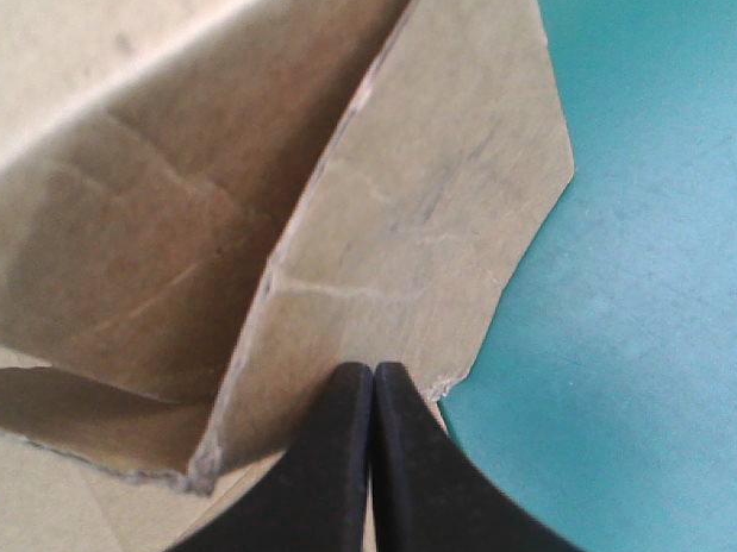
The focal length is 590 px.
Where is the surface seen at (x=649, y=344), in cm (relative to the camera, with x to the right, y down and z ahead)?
(10.9, 2.6, 23.2)

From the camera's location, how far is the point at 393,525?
0.072 metres

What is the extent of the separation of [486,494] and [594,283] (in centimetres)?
18.4

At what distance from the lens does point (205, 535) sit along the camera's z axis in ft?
0.212

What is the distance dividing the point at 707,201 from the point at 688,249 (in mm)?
20

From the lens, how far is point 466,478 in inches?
3.12

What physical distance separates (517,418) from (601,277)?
0.219 feet

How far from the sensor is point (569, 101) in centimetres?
25.1

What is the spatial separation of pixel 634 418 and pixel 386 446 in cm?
17.5

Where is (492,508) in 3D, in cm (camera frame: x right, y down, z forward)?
(1.5, 2.8, 7.2)

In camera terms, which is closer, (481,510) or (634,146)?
(481,510)

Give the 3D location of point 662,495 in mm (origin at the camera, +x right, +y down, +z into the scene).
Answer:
(109, 81, 225)

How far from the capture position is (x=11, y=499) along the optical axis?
328 millimetres

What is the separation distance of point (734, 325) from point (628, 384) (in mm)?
44

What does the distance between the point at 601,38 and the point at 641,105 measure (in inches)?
1.34

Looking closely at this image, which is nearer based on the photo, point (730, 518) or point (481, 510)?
point (481, 510)

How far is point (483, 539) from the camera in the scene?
0.213 feet

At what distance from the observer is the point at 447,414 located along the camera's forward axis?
0.828 ft

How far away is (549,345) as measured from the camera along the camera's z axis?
24.3cm

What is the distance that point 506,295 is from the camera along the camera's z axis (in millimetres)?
251
